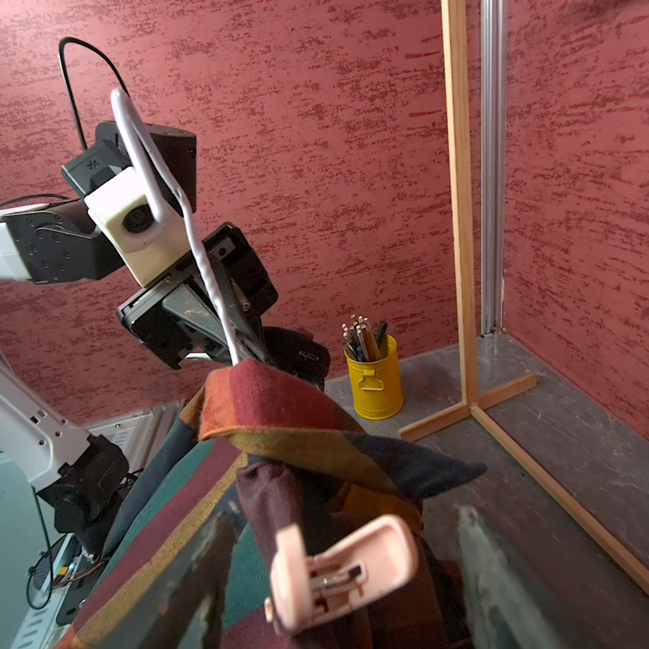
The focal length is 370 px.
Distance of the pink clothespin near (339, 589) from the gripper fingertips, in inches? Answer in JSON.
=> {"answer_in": 0.5}
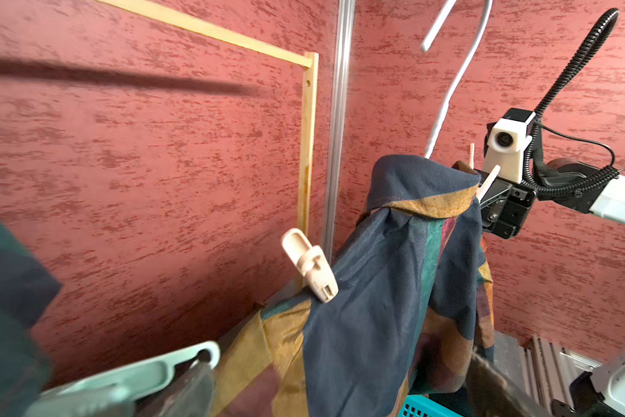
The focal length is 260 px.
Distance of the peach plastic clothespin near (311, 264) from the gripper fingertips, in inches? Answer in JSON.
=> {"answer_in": 2.7}
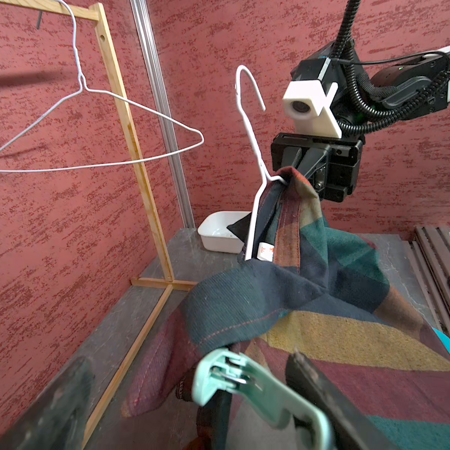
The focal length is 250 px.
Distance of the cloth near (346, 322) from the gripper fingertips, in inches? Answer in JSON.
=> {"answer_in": 7.6}
